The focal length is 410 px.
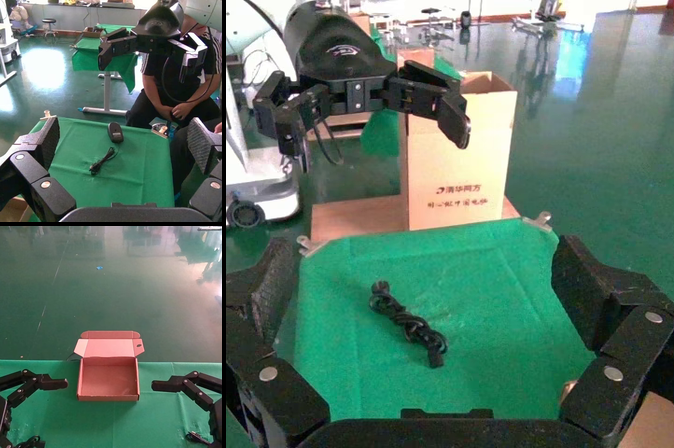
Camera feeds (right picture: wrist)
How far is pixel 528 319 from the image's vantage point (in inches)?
29.03

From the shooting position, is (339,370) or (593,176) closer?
(339,370)

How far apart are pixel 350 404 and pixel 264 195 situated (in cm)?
61.1

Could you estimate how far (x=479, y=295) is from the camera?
2.541ft

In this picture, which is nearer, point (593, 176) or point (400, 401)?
point (400, 401)

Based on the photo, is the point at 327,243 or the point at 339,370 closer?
the point at 339,370

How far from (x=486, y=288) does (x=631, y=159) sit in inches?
35.03

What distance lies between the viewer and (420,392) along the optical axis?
61.3 centimetres

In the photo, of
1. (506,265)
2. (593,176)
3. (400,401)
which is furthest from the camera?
(593,176)

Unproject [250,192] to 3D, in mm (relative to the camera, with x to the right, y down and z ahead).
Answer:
(-497, -78, 963)

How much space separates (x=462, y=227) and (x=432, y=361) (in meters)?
0.36

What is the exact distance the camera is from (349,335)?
686 millimetres

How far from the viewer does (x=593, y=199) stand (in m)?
1.18

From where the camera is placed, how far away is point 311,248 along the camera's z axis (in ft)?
2.84

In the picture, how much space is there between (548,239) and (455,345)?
355 millimetres

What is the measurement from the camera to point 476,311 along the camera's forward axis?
0.74 meters

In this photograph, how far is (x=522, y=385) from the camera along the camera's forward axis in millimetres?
638

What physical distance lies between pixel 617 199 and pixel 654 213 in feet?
0.32

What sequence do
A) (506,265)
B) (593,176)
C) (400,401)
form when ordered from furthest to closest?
(593,176) > (506,265) > (400,401)

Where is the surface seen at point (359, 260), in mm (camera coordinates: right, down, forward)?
(-191, 76, 845)

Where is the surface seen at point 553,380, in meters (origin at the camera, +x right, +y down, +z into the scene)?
(0.158, 0.242, 0.648)

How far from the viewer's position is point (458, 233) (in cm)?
90.9

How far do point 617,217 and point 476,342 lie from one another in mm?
604
